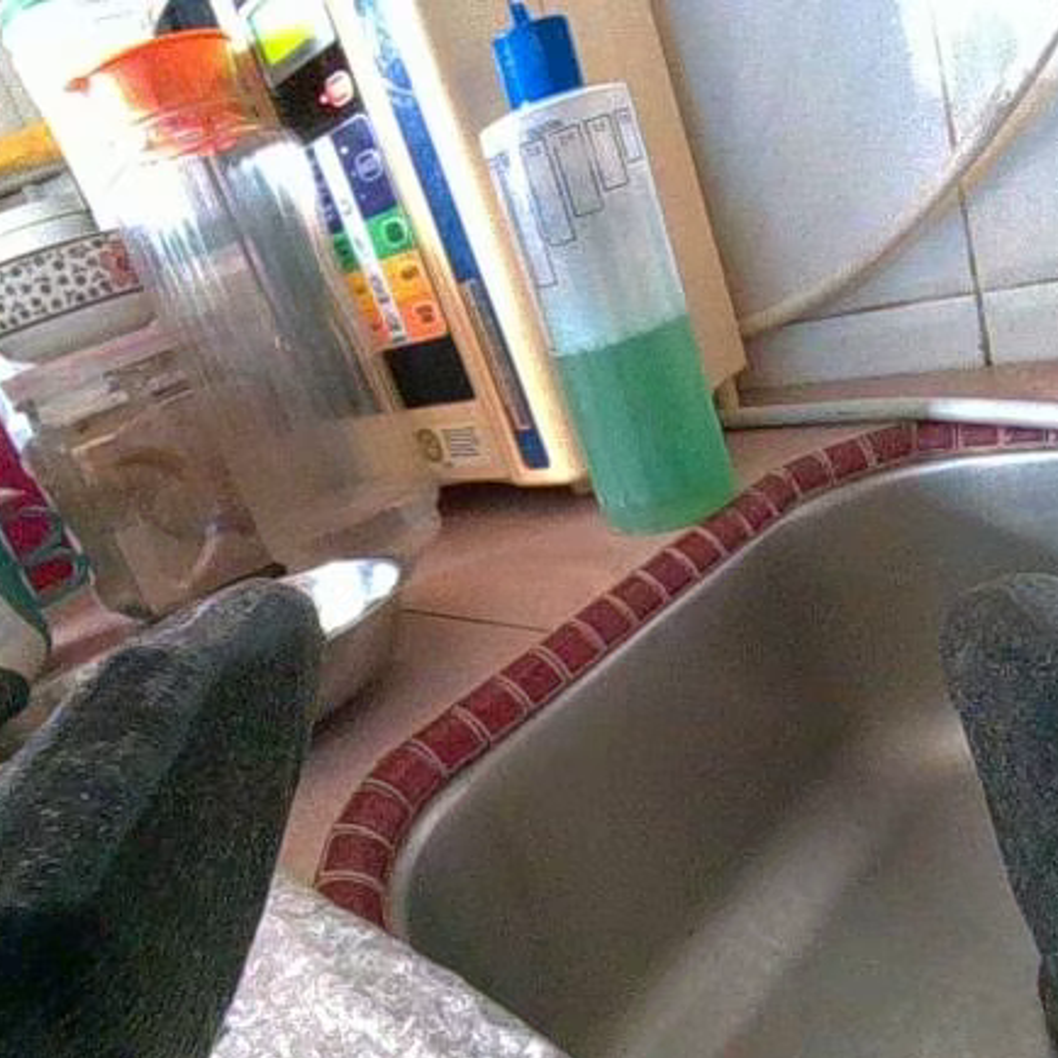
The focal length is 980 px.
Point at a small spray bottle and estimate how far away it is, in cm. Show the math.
Position in the image: (564, 157)
Edge pixels: (535, 283), (668, 243)
Apparent size = √((668 − 535)² + (283 − 243)²) = 139 px
Actual size ≈ 5.3 cm
Distance from the camera = focal length × actual size ÷ apparent size = 980 × 5.3 ÷ 139 = 37.4 cm
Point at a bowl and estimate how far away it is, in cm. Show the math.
Position in the image: (49, 303)
Edge pixels: (36, 253), (69, 352)
Apparent size = √((69 − 36)² + (352 − 253)²) = 104 px
Actual size ≈ 4.7 cm
Distance from the camera = focal length × actual size ÷ apparent size = 980 × 4.7 ÷ 104 = 44.3 cm
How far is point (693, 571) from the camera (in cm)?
38.3
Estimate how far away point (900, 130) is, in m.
0.45
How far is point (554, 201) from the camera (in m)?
0.36
